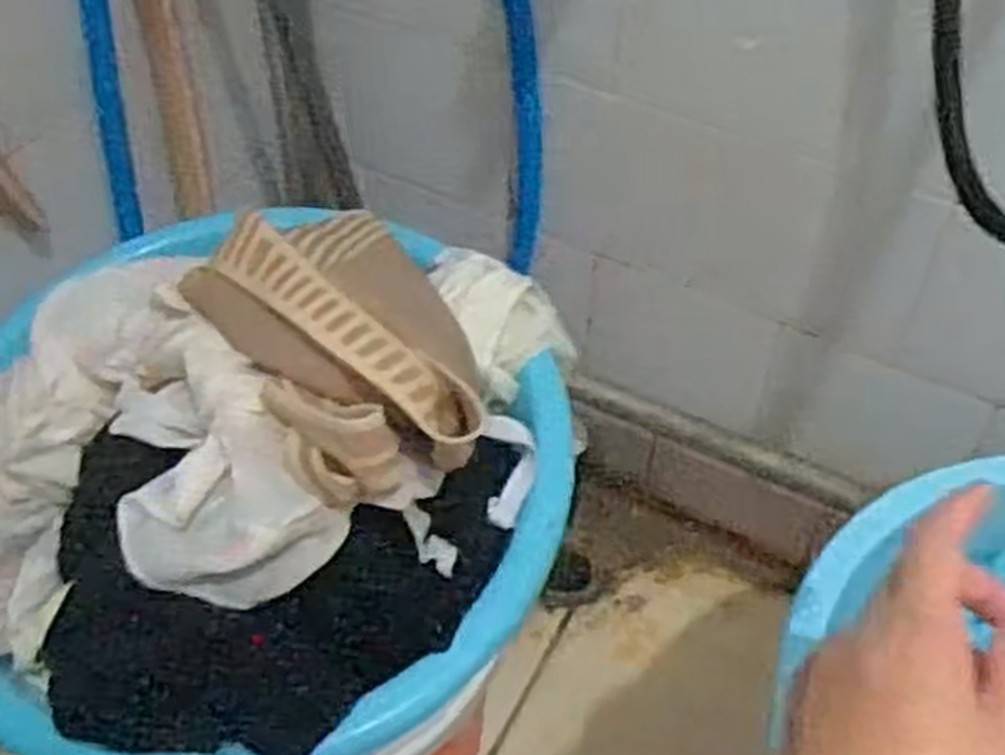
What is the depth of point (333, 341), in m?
0.475
